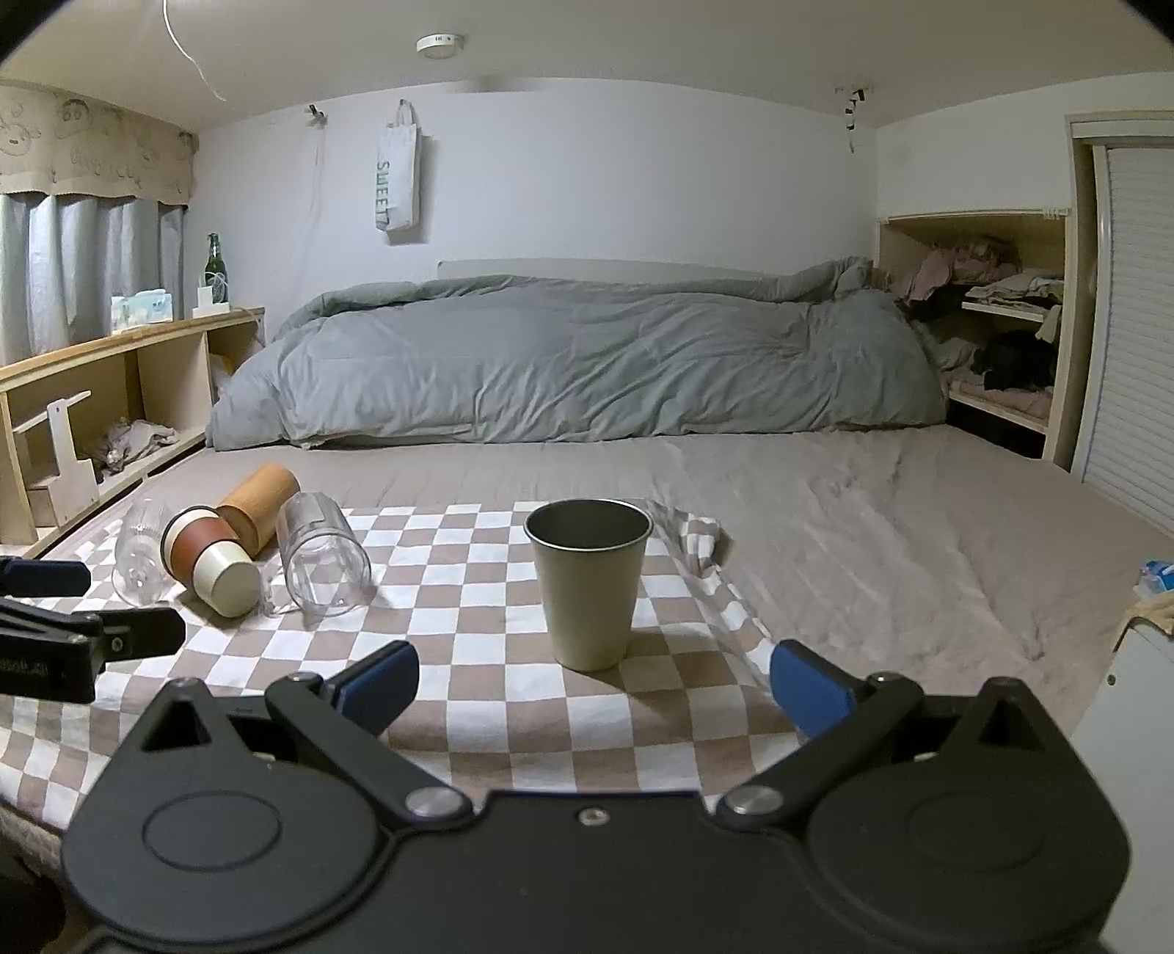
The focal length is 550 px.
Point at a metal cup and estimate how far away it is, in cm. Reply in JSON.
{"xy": [585, 564], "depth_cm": 32.4}
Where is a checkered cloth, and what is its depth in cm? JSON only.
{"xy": [682, 713], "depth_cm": 33.8}
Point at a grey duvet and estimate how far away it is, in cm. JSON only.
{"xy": [495, 359], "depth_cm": 117.7}
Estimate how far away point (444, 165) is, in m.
1.274
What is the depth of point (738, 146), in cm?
133.9
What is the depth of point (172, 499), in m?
0.775
